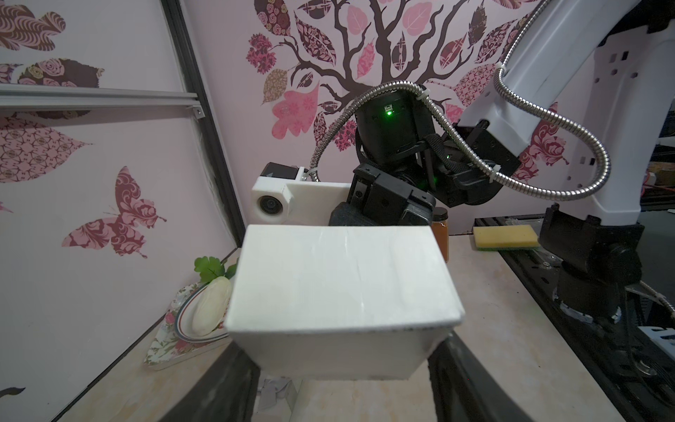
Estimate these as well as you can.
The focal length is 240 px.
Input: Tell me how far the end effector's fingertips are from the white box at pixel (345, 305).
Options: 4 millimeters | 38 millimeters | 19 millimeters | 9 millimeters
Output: 38 millimeters
